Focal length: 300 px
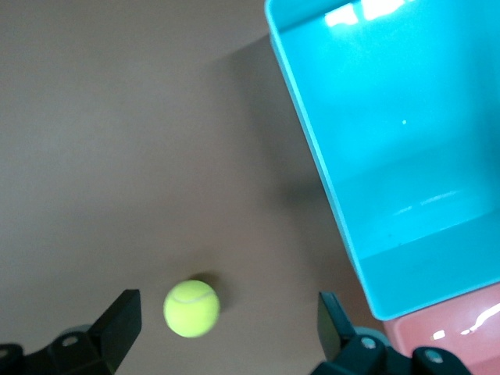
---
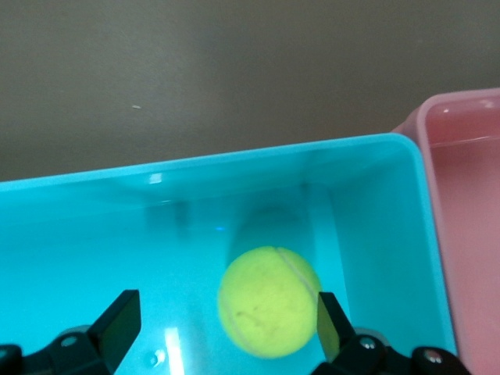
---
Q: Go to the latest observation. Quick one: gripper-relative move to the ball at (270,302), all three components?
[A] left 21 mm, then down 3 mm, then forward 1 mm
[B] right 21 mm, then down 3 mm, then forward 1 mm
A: [B] right 21 mm, then down 3 mm, then forward 1 mm
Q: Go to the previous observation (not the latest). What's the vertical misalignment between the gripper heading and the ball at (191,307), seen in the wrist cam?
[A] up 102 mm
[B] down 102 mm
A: [B] down 102 mm
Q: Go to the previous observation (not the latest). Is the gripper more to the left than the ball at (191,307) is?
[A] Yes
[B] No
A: [B] No
